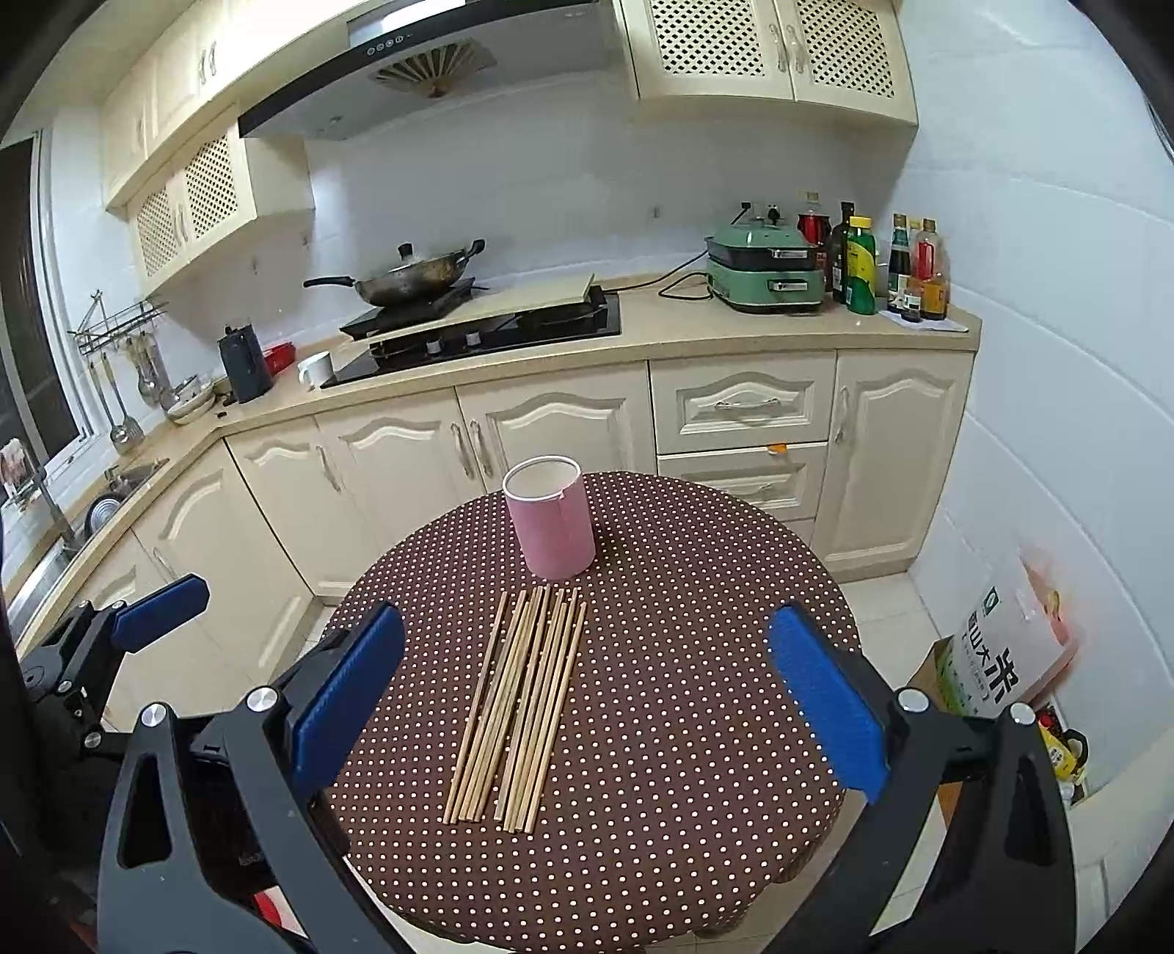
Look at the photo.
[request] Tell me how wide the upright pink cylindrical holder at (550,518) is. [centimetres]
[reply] 7.9
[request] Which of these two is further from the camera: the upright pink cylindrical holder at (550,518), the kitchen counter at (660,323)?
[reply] kitchen counter
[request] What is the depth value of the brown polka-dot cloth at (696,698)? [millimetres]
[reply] 338
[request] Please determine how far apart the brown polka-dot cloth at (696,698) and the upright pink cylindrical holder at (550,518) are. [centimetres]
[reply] 21.5
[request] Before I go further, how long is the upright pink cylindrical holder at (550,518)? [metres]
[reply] 0.138
